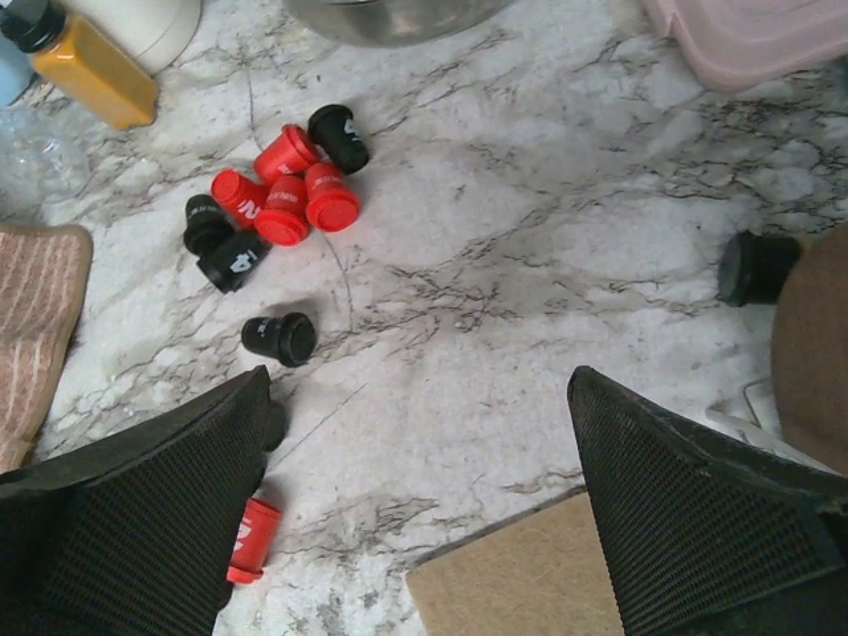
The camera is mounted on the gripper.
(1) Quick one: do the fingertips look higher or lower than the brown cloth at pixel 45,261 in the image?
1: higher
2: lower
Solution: 2
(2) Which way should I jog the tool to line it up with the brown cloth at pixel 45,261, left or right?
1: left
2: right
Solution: 1
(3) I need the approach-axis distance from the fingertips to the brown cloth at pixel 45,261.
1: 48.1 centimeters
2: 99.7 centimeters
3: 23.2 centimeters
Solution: 3
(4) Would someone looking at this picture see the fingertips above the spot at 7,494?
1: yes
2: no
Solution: 1
